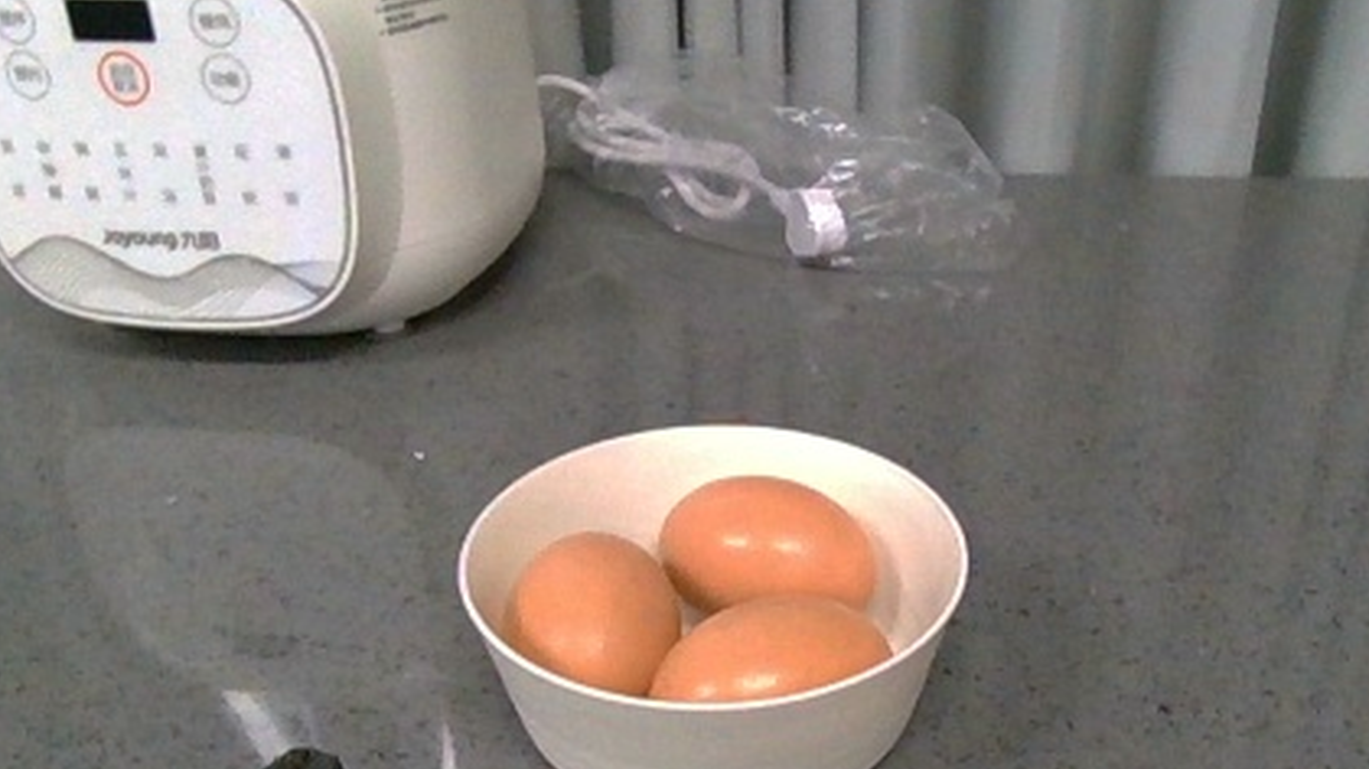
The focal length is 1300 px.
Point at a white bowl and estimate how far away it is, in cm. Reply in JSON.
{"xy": [660, 757], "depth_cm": 27.0}
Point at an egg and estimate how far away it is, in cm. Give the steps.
Location: (783, 643)
Endpoints: (658, 665), (877, 629)
Size in the image = √((877 - 658)² + (665 - 629)²) = 222 px
Actual size ≈ 4.9 cm
Distance from the camera = focal length × actual size / size in the image = 1300 × 4.9 / 222 = 28.7 cm
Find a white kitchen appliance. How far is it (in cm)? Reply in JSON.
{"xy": [233, 53], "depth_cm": 43.5}
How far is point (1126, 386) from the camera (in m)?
0.490
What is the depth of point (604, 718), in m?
0.265
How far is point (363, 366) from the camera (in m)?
0.512
